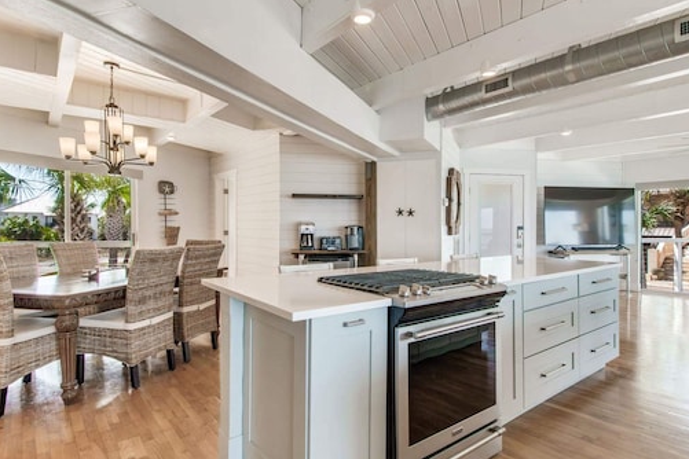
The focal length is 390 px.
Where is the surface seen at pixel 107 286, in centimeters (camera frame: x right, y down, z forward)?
(-178, 43, 318)

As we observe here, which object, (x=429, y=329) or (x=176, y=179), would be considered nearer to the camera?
(x=429, y=329)

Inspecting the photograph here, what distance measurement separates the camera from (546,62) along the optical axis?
2.82m

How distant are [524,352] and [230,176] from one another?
5.51 m

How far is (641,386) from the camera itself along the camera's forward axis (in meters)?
2.81

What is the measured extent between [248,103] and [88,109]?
260cm

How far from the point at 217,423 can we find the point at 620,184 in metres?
7.95

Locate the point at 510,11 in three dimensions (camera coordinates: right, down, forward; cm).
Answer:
(109, -143, 244)

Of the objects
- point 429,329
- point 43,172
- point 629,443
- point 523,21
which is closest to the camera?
point 429,329

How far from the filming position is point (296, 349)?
1.55 m

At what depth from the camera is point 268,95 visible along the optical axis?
9.12ft

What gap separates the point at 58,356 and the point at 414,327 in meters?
2.72

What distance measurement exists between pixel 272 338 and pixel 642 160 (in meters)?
8.10

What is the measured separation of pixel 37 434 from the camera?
2505 mm

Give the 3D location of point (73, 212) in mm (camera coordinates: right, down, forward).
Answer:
(-3654, -241, 5740)

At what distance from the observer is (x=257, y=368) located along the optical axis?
1879 mm

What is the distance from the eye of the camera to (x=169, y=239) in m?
6.59

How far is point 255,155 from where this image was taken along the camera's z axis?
6016 mm

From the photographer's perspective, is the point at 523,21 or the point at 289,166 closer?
the point at 523,21

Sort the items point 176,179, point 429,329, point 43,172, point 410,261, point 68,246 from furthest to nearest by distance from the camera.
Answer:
1. point 176,179
2. point 43,172
3. point 68,246
4. point 410,261
5. point 429,329

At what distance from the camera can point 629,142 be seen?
540 cm

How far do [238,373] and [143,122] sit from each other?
13.6 feet

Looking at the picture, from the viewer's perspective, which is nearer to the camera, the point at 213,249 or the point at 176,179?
the point at 213,249
